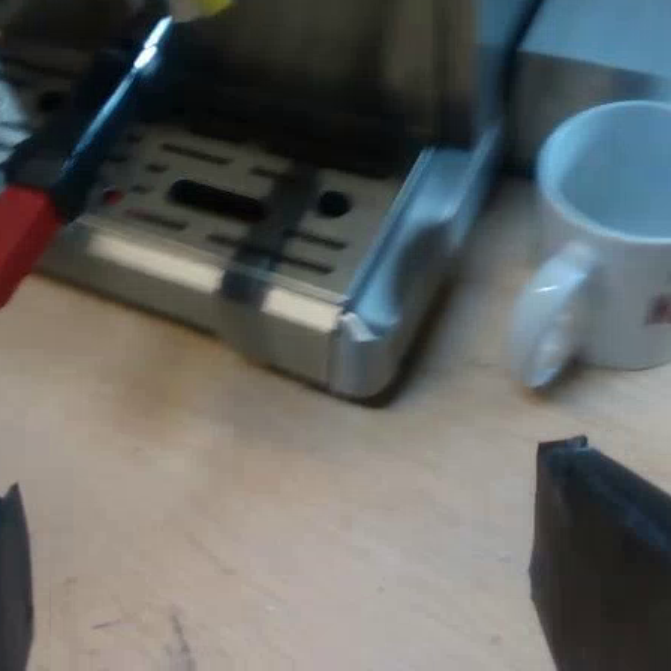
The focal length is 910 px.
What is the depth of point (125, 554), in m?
0.416
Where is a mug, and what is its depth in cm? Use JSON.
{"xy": [638, 244], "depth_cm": 35.8}
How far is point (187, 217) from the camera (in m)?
0.453
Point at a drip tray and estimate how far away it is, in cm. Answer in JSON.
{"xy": [211, 237], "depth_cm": 44.3}
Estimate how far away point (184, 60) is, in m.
0.504
